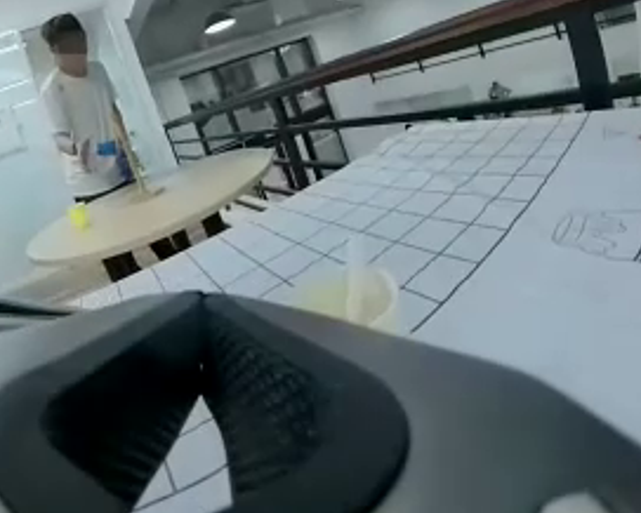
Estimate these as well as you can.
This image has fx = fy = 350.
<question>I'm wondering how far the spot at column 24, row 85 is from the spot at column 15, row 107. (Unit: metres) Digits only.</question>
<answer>0.221</answer>
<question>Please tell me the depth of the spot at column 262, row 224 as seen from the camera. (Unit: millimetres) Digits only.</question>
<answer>661</answer>
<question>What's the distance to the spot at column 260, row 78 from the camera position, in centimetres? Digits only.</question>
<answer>534.4</answer>
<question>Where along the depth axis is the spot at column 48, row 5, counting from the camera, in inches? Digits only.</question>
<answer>78.1</answer>
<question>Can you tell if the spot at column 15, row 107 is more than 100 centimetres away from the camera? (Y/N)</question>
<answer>Y</answer>
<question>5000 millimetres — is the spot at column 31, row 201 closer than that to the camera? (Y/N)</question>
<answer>Y</answer>
